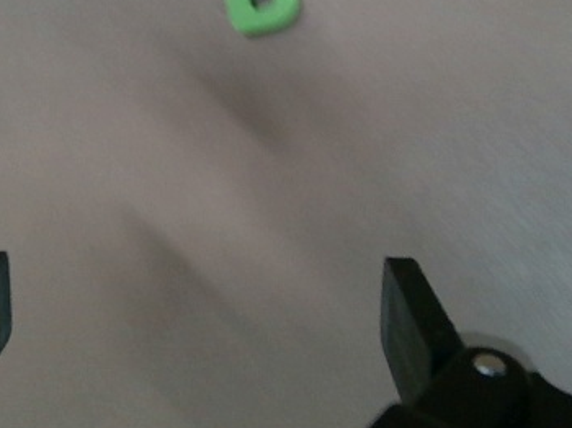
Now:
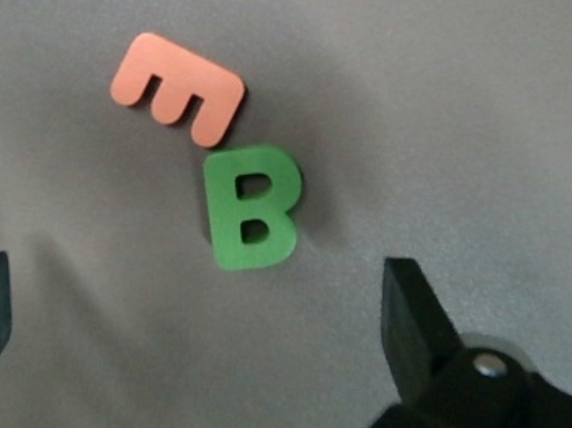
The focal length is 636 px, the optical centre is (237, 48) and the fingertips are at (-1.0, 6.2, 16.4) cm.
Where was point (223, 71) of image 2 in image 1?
out of view
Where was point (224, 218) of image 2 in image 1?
out of view
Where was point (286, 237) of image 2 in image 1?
[289, 3]
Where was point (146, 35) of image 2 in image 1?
out of view
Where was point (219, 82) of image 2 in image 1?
out of view
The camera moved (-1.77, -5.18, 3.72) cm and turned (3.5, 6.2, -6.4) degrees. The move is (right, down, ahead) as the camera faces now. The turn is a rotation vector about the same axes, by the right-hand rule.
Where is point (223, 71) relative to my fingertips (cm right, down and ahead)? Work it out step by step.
Same point in image 1: out of view, so can't triangulate
Estimated depth ≈ 16.4 cm
Right of the camera = (x − centre x) × depth ÷ focal length = (223 − 237) × 16.4 ÷ 636 = -0.4 cm
Down from the camera = (y − centre y) × depth ÷ focal length = (71 − 48) × 16.4 ÷ 636 = 0.6 cm
From the fingertips = (right, down, depth) − fingertips = (-0.4, 0.6, 16.4) − (-1.0, 6.2, 16.4) = (0.6, -5.6, 0.0) cm
Would closing now pinch that exact spot? no
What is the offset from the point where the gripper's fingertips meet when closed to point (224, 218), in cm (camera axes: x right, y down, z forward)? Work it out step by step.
Same point in image 1: out of view, so can't triangulate
Estimated depth ≈ 16.5 cm
Right of the camera = (x − centre x) × depth ÷ focal length = (224 − 237) × 16.5 ÷ 636 = -0.3 cm
Down from the camera = (y − centre y) × depth ÷ focal length = (218 − 48) × 16.5 ÷ 636 = 4.4 cm
From the fingertips = (right, down, depth) − fingertips = (-0.3, 4.4, 16.5) − (-1.0, 6.2, 16.4) = (0.7, -1.8, 0.1) cm
Would closing now pinch that exact spot? maybe
